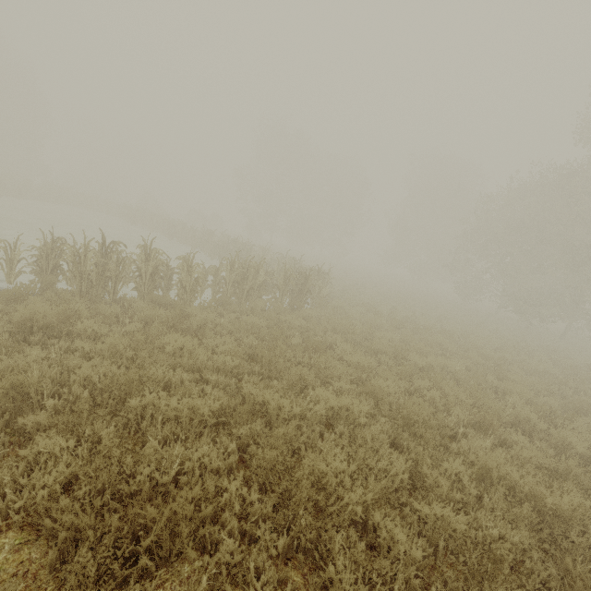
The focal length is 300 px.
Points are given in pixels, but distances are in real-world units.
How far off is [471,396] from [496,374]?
9.13 feet

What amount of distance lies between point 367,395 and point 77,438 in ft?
15.1

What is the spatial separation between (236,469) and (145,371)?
223cm

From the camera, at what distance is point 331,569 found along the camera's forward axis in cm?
243

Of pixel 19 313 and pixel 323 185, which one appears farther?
pixel 323 185

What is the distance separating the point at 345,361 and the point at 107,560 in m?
5.94

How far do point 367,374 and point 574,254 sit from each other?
64.6 ft

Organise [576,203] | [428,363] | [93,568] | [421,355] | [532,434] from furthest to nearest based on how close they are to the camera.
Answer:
[576,203]
[421,355]
[428,363]
[532,434]
[93,568]

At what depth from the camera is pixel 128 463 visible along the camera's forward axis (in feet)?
10.3

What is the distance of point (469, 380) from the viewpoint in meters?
8.51

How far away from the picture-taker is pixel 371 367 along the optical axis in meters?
7.16

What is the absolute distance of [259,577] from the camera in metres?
2.70

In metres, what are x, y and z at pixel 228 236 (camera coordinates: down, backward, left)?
(-4.58, -23.06, 5.23)

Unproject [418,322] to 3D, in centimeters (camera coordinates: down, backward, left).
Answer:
(137, -1483, -619)

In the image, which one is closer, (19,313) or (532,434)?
(19,313)

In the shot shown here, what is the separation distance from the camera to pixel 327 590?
272cm

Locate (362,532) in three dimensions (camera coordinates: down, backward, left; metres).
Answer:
(2.76, -3.44, -0.78)

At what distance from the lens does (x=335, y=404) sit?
16.5 ft

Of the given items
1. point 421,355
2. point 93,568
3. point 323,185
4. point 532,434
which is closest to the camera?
point 93,568

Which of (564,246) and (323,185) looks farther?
(323,185)

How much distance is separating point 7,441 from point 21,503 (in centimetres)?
107

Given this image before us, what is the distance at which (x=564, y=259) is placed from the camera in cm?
1867

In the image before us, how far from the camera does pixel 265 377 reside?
19.9 feet
